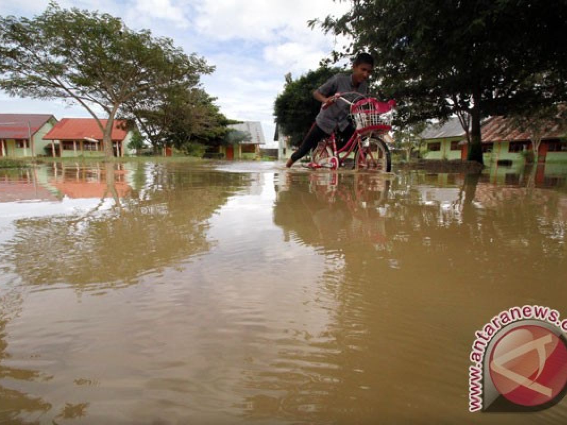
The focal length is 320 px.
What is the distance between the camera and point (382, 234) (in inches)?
71.7

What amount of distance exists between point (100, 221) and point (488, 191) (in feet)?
13.6

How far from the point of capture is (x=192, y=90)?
28025 mm

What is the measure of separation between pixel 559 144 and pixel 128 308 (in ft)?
121

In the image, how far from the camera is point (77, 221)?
2.04 meters

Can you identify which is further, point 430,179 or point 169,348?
point 430,179

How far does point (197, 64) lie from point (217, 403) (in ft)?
82.5

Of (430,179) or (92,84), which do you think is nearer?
(430,179)

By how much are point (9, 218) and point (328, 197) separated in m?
2.56

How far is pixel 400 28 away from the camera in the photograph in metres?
6.46

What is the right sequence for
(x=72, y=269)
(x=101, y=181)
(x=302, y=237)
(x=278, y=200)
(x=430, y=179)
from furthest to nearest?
(x=430, y=179) > (x=101, y=181) > (x=278, y=200) > (x=302, y=237) > (x=72, y=269)

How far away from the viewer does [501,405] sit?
0.65 meters

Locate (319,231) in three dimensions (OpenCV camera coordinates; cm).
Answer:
(21, 11, 191)

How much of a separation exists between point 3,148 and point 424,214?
44.5 m

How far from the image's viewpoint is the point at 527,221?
2.13m

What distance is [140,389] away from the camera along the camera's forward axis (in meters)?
0.64

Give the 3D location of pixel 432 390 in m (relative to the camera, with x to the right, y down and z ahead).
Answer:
(0.31, 0.37, 0.68)

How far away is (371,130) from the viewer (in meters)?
5.28

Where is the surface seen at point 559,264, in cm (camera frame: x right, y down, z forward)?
(110, 21, 131)

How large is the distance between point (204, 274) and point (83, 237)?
0.89 meters

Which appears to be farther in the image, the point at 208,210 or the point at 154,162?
the point at 154,162

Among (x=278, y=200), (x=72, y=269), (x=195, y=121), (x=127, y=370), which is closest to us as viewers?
(x=127, y=370)

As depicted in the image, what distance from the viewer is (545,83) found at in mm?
14564
